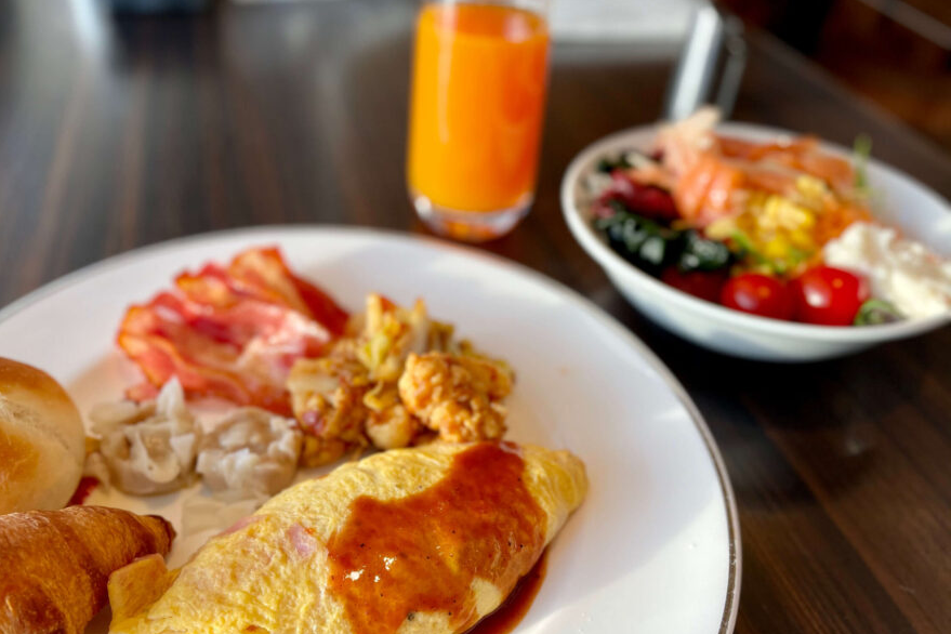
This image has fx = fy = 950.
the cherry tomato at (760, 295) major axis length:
2.8 cm.
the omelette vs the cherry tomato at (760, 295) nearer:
The omelette.
